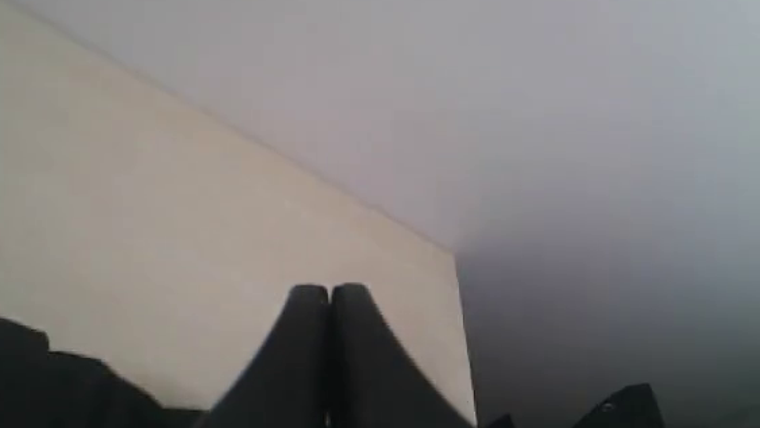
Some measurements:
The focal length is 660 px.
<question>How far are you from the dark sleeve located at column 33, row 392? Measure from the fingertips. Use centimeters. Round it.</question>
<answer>25 cm.</answer>
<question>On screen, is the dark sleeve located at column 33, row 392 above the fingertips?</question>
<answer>No.</answer>
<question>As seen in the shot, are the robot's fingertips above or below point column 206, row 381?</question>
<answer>Above.</answer>
